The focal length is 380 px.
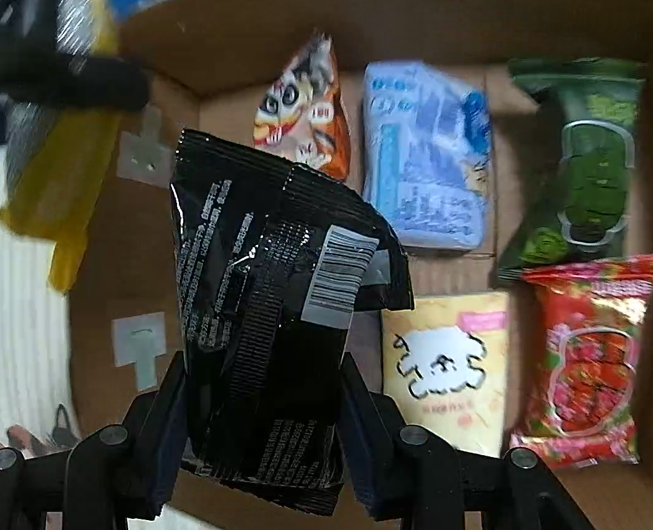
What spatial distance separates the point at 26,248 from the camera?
33.1 centimetres

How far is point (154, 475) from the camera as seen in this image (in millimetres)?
61

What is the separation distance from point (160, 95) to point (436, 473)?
0.226 meters

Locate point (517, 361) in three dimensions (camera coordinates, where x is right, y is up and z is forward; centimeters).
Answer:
(11.6, -5.6, 20.3)

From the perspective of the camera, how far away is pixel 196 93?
232mm

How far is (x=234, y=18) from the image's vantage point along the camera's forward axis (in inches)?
6.22

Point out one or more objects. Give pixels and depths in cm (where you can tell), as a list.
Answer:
- black snack packet (271,290): 9.0 cm
- red packet (586,357)
- light blue pack (425,153)
- orange cartoon packet (308,104)
- yellow pack (444,375)
- sponge (60,141)

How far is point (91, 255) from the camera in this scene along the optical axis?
0.149 metres

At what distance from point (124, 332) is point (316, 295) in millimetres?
123

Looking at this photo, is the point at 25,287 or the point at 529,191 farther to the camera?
the point at 25,287

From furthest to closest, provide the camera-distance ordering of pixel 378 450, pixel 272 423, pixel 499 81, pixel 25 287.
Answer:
pixel 25 287
pixel 499 81
pixel 272 423
pixel 378 450

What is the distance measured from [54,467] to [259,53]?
214 mm

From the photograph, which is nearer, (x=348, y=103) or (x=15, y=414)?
(x=348, y=103)

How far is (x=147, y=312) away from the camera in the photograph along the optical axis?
180mm

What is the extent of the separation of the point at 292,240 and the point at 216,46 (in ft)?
0.515

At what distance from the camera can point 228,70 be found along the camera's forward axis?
0.209 m

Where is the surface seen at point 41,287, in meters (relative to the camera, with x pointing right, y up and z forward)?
(-0.296, -0.025, 0.319)

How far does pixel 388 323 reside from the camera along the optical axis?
0.712 ft
